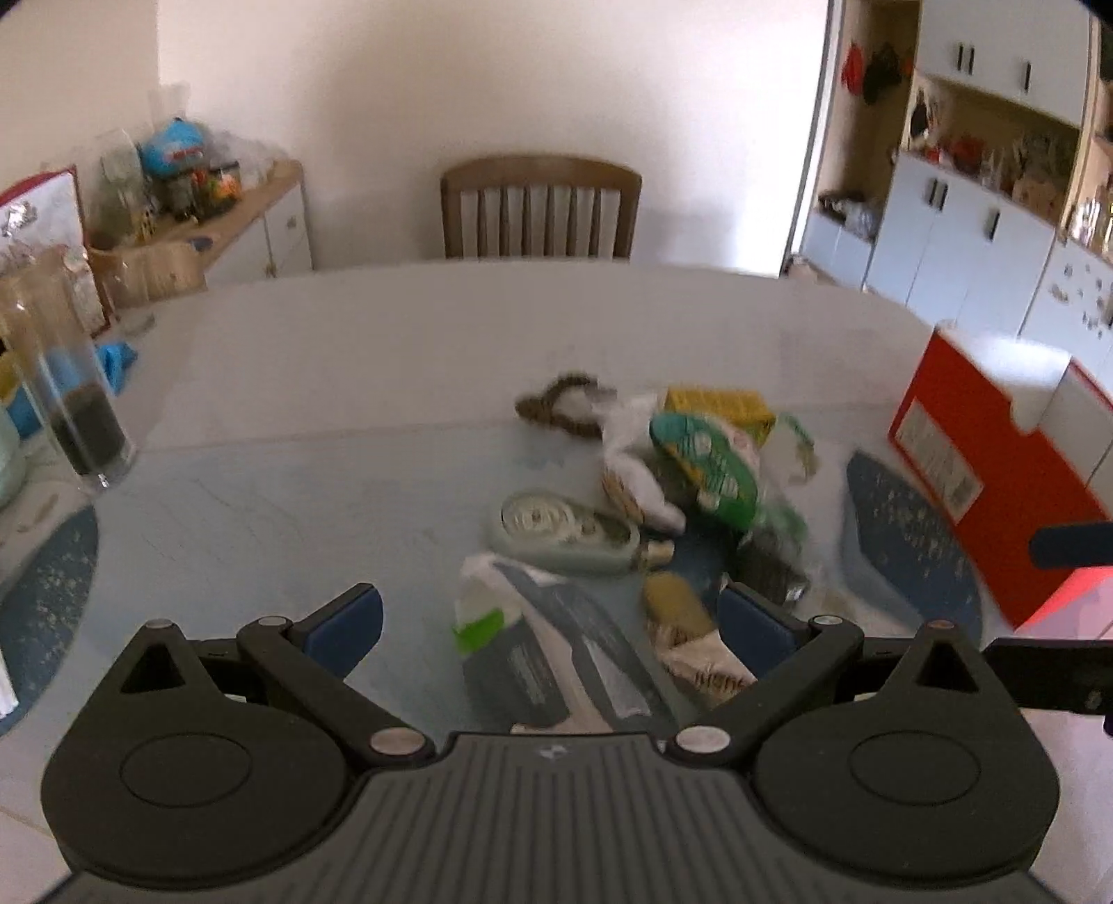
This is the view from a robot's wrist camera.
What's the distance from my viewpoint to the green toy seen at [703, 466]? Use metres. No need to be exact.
Roughly 0.29 metres.

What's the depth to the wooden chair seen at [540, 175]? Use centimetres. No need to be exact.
The depth is 104 centimetres.

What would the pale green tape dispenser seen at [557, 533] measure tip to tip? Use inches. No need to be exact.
Around 4 inches, longest side.

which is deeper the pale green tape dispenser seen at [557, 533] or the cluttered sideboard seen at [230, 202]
That's the cluttered sideboard.

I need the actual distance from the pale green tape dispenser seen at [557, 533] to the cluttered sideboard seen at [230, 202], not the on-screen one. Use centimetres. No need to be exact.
94 centimetres

